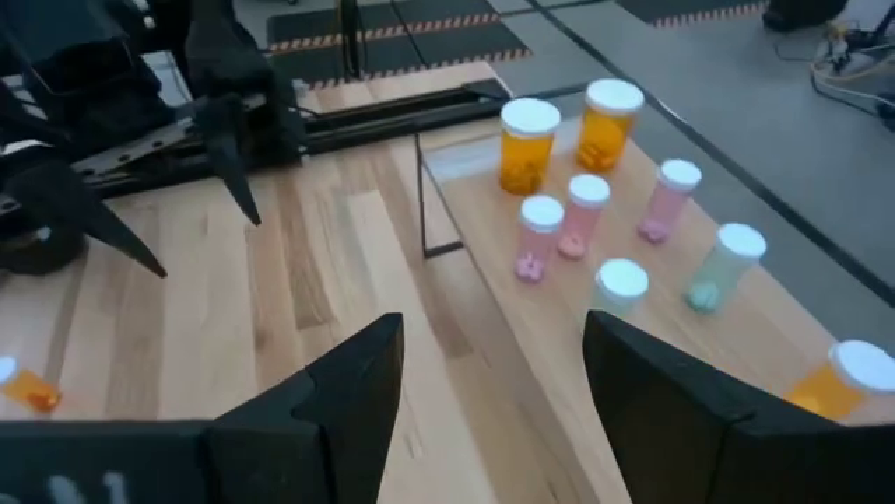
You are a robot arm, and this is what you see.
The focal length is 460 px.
If the white cap at (529, 116) tows the white-capped pink bottle at (678, 172) behind it, which way is the pair heading in the image, right or left?
Left
Sweeping the white-capped pink bottle at (678, 172) closer to the white cap at (529, 116): fingers go on which side of the white-capped pink bottle at (678, 172), right or left, in the camera view?
Right
